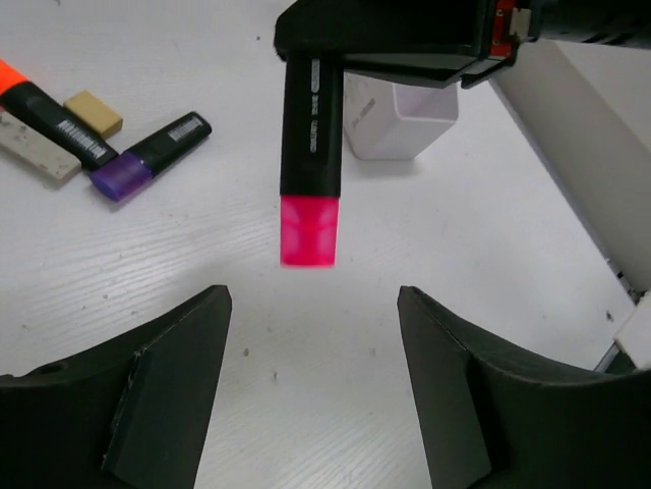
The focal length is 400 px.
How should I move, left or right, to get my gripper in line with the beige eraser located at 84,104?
The answer is left.
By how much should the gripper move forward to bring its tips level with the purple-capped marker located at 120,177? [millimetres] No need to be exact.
128 millimeters from the fingertips.
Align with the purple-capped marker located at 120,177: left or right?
The answer is left.
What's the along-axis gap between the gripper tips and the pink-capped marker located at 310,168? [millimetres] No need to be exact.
About 56 millimeters along the axis.
